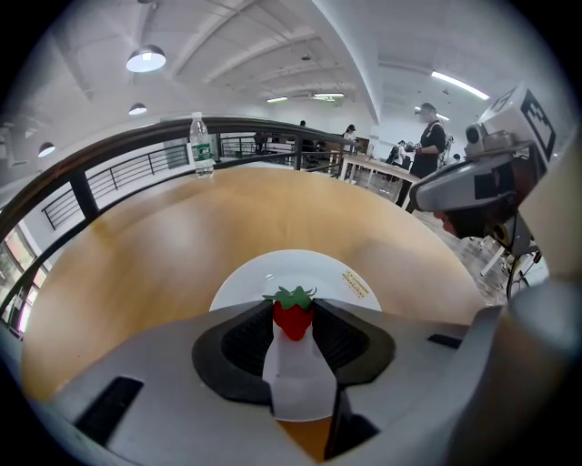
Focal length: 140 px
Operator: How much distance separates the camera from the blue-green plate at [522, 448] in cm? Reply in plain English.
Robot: There isn't a blue-green plate in this view.
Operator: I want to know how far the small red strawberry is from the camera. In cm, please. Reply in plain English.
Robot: Its depth is about 9.4 cm.
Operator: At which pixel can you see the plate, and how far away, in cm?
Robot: [291, 271], 14.2 cm
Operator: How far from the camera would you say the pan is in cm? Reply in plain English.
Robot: I can't tell, because I don't see any pan.
